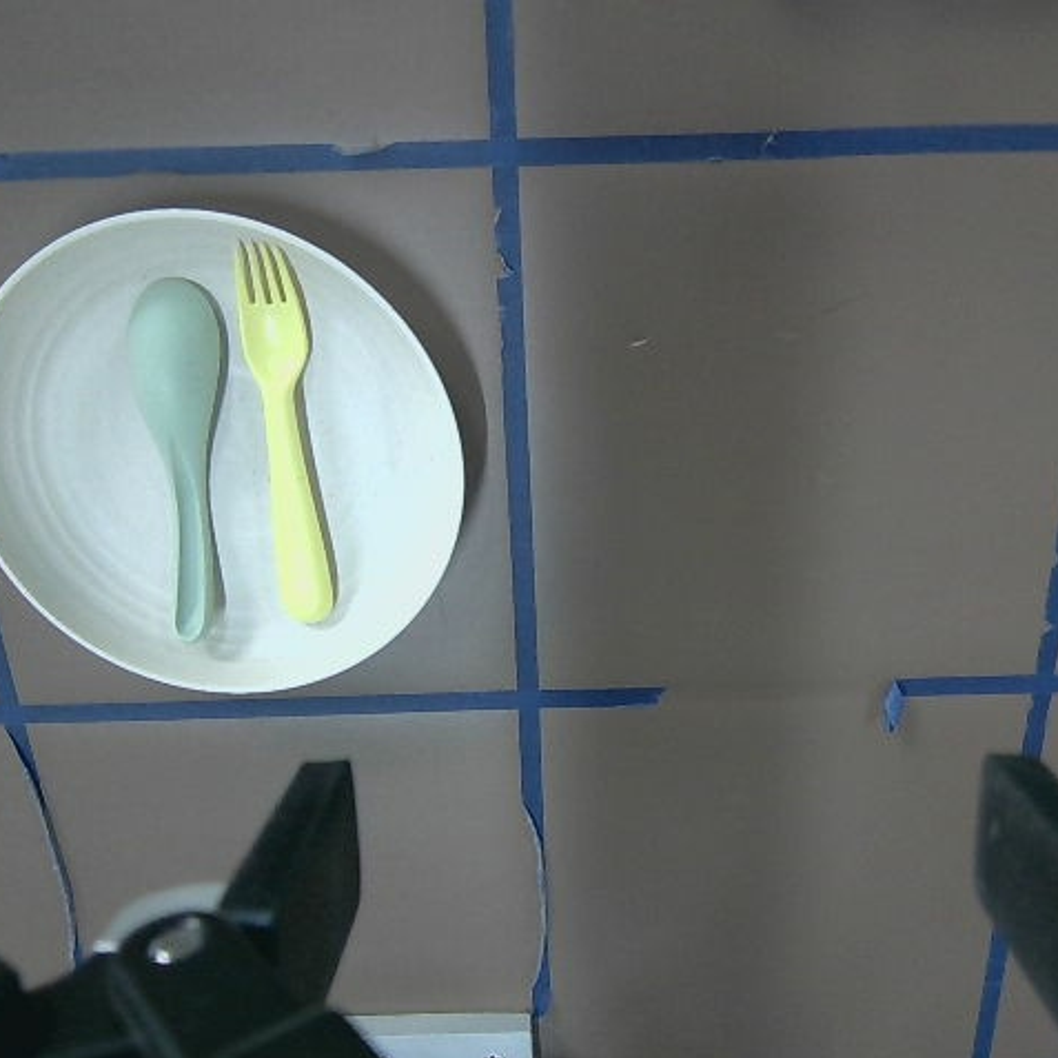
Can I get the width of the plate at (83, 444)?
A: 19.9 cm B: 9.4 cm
A

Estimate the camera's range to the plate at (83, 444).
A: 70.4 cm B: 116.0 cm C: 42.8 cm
C

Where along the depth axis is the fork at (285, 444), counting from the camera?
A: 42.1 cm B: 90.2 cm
A

